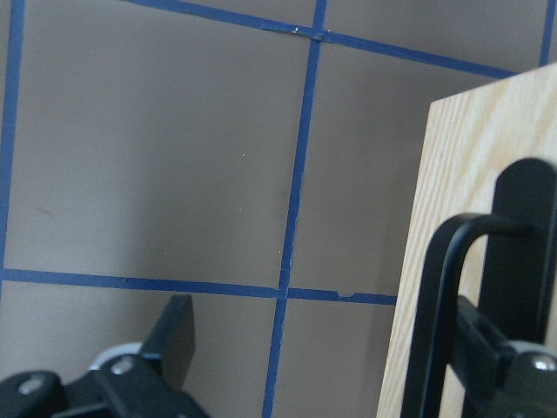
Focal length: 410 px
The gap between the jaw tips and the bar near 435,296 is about 0.047 m.
